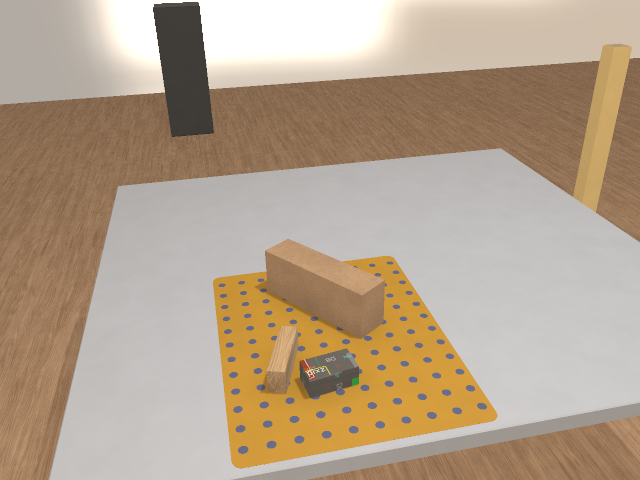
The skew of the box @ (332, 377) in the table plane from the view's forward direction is 70 degrees.
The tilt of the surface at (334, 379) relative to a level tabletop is 90 degrees.
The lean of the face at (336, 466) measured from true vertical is 0 degrees.
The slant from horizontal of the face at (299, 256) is 0 degrees.
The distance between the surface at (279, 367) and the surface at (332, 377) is 3.0 inches.
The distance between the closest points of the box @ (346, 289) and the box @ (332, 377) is 2.8 inches.
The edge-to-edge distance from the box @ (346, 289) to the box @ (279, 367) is 3.2 inches.
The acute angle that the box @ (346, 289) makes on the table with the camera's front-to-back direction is 47 degrees.
